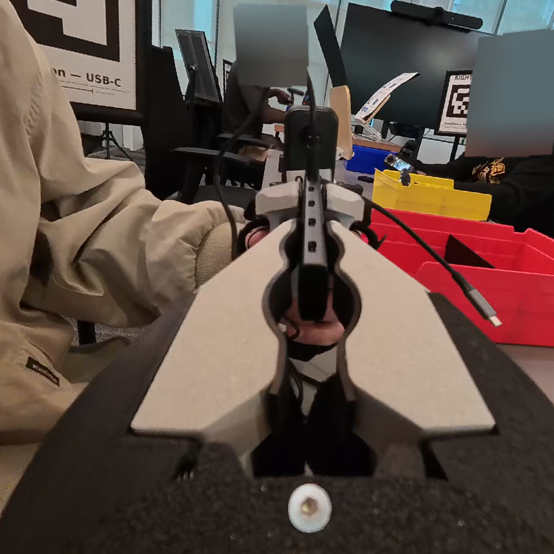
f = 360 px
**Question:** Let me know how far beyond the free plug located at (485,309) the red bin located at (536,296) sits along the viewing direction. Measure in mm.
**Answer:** 93

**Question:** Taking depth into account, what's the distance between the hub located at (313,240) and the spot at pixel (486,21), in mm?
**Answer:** 6087

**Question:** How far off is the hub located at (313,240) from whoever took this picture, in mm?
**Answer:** 120

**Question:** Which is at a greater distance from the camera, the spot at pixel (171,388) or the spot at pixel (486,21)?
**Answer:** spot at pixel (486,21)

